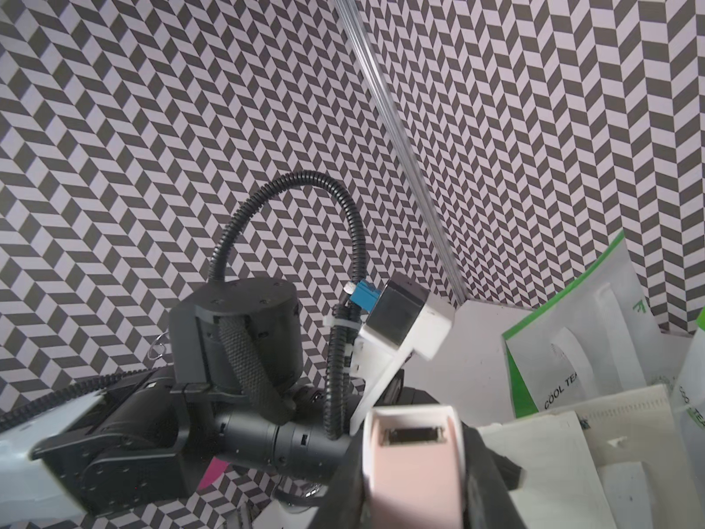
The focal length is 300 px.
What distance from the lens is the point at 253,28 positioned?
58.3cm

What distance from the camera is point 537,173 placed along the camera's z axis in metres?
0.495

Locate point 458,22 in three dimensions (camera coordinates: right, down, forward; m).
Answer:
(0.178, -0.374, 0.479)

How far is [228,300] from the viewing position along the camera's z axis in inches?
7.41

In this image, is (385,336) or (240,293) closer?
(385,336)

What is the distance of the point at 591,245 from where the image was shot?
0.474 m

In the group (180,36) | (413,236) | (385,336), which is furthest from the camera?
(413,236)

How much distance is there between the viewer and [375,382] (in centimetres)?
17.1

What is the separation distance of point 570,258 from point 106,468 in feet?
2.173

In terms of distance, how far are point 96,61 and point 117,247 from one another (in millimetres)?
249

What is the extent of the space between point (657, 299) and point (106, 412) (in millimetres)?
698

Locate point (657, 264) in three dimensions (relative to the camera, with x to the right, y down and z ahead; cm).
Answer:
(48.1, -0.1, 39.9)

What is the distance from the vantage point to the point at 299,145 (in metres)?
0.640

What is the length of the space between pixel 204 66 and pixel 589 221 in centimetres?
70.5

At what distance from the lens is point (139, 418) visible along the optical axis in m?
0.190

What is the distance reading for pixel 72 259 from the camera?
50.8 centimetres
